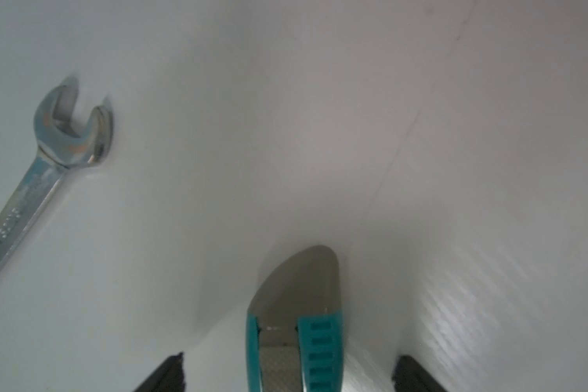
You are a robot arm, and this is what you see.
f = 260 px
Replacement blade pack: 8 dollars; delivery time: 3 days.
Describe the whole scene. A silver open-ended wrench lies at the left on a pale, smooth surface, partly out of view. A teal and grey tool that looks like a utility knife is at the bottom centre, between two dark gripper tips. The rest of the surface is mostly empty, with a faint line and soft shadows.
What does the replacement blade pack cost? The replacement blade pack costs 8 dollars.
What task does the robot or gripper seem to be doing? It seems to be reaching toward or picking up a hand tool from a flat surface.
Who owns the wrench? Can't tell from the photo.
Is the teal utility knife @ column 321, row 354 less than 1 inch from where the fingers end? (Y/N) Y
